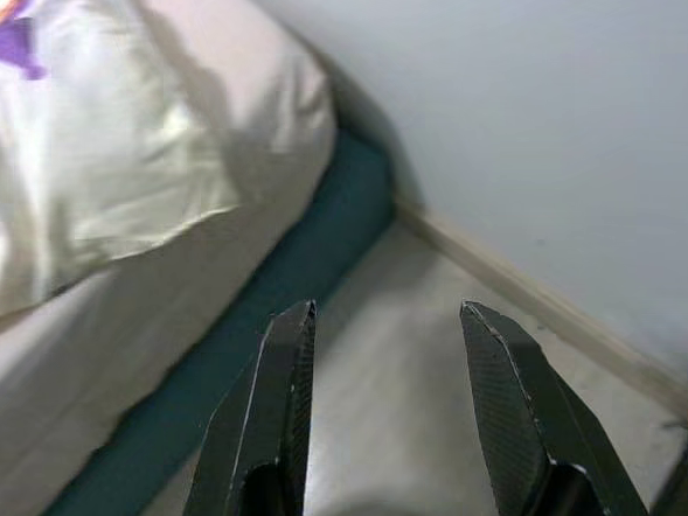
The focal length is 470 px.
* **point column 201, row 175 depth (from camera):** 367mm
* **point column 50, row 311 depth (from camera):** 373mm
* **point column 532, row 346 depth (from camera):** 86mm
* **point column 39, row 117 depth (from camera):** 332mm
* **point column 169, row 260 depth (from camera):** 412mm
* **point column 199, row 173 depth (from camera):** 366mm
